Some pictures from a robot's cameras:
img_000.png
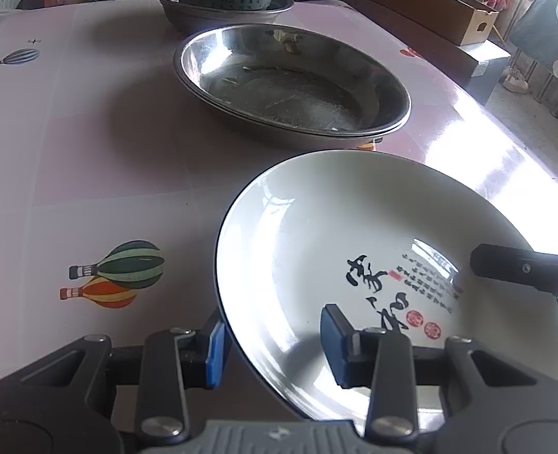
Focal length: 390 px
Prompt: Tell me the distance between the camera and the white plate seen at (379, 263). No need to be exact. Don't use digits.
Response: twenty centimetres

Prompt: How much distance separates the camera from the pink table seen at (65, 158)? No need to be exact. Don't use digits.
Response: twenty-three centimetres

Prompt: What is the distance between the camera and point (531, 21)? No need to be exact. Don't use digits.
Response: one hundred eighty centimetres

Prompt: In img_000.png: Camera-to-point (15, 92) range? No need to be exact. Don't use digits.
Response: twenty-eight centimetres

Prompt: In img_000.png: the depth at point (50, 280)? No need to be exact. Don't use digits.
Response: eighteen centimetres

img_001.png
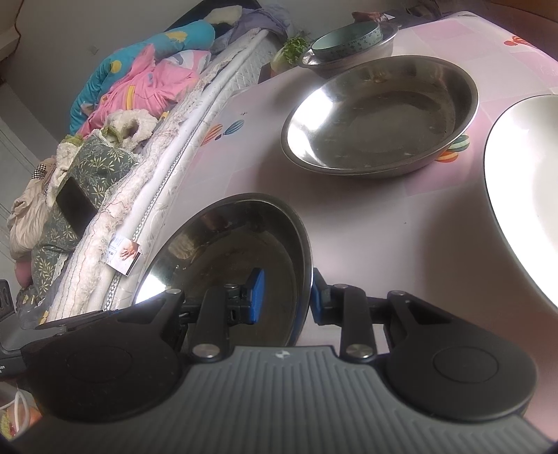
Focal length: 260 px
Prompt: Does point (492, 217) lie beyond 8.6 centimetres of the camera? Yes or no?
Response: yes

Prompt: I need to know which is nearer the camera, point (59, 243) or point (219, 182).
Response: point (219, 182)

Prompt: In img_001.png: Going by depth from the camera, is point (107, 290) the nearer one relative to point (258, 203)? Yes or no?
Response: no

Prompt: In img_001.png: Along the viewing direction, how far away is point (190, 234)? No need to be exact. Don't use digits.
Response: twenty-one centimetres

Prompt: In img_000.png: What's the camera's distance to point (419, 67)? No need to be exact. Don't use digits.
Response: forty-seven centimetres

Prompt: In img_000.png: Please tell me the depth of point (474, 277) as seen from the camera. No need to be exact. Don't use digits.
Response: twenty centimetres

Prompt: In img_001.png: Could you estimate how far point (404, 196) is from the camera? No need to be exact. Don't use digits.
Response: eighteen centimetres

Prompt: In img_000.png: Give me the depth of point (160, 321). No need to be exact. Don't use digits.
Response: eighteen centimetres

